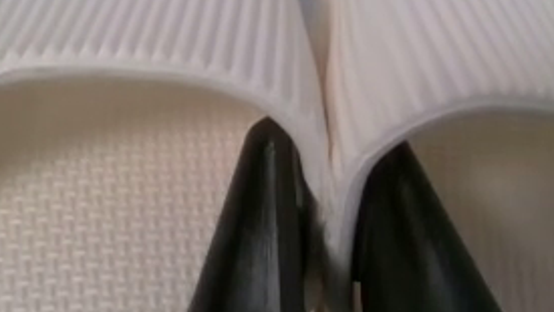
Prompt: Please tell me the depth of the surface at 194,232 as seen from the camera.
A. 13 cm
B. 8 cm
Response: A

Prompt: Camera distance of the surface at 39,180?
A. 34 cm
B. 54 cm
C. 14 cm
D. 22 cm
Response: C

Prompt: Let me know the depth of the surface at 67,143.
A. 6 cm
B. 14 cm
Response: B

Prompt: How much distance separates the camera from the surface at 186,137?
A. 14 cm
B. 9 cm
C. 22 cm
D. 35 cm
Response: A

